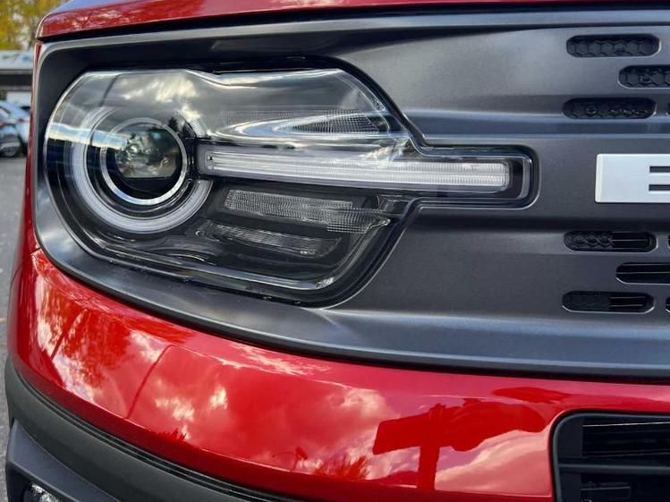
**At what distance from the camera does the black headlight housing appear? (in mm)**
Approximately 917 mm

**If you stretched a string from the black headlight housing located at (250, 174) straight to the surface at (629, 10), how long would it be? (in mm)**
Approximately 366 mm

**What depth does the camera see the led daytime running light strip at? (in mm)**
Approximately 882 mm

**So how far is the grille vent slot located at (612, 46) from the led daytime running light strip located at (357, 170)? (in mm)**
Approximately 245 mm

